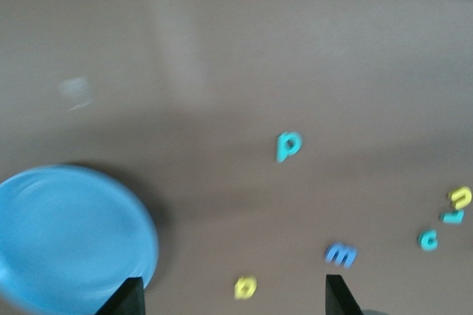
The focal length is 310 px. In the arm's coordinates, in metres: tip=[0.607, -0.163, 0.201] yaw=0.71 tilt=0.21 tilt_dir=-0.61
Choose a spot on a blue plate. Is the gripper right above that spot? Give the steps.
Blue plate: at (77, 235)
Where the gripper would land: (237, 167)
Error right in the picture: about -0.198 m
Error up in the picture: about -0.077 m
Picture right, in the arm's axes = (cos(yaw), sin(yaw)) = (cos(0.71), sin(0.71)) = (0.758, 0.652)
Picture up, in the arm's axes = (-sin(yaw), cos(yaw)) = (-0.652, 0.758)
Move = error right * picture right + error up * picture up = -0.198 * (0.758, 0.652) + (-0.077) * (-0.652, 0.758) = (-0.100, -0.187) m
Target = tip + move = (0.607, -0.163) + (-0.100, -0.187) = (0.507, -0.350) m
Length of the move = sqrt((-0.100)^2 + (-0.187)^2) = 0.212 m
Lined up (within 0.02 m)? 0.212 >= 0.02, so no
